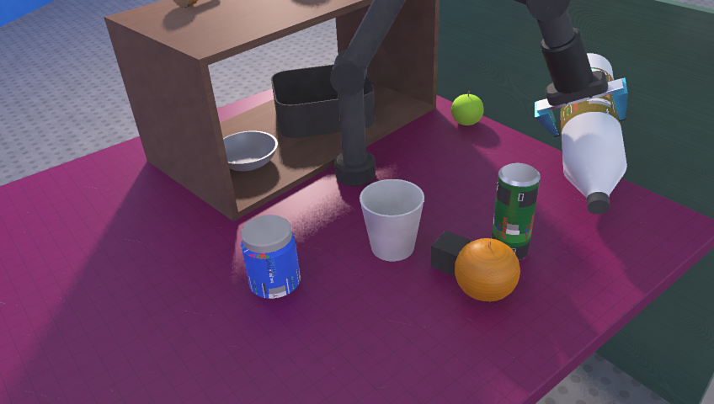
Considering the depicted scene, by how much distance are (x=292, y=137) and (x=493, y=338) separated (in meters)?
0.567

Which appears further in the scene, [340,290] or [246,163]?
[246,163]

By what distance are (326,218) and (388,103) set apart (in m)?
0.381

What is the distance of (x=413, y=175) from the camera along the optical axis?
1.019 metres

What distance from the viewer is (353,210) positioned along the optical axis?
946 millimetres

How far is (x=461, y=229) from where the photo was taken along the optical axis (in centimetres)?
89.6

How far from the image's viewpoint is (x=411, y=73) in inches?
47.47

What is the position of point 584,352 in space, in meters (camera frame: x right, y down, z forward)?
(0.271, 0.179, 0.710)

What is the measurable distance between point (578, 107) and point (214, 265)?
0.603m

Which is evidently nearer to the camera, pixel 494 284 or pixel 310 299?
pixel 494 284

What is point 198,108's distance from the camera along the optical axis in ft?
2.783

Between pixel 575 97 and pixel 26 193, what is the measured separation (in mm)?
916

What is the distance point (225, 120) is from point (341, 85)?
379 mm

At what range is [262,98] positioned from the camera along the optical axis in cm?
129.2

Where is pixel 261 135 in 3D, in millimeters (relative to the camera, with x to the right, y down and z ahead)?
(-173, -119, 1077)

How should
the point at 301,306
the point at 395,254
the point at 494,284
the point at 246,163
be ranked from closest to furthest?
the point at 494,284 < the point at 301,306 < the point at 395,254 < the point at 246,163

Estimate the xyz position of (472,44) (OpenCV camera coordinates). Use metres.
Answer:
(0.292, -0.399, 1.506)

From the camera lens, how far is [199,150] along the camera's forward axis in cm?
91.1

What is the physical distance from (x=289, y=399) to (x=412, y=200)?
0.326 m

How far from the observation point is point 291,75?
1215mm

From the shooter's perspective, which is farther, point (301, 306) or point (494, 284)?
point (301, 306)

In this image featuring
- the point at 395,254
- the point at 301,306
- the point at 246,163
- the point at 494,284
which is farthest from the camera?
the point at 246,163

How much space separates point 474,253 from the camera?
2.436ft
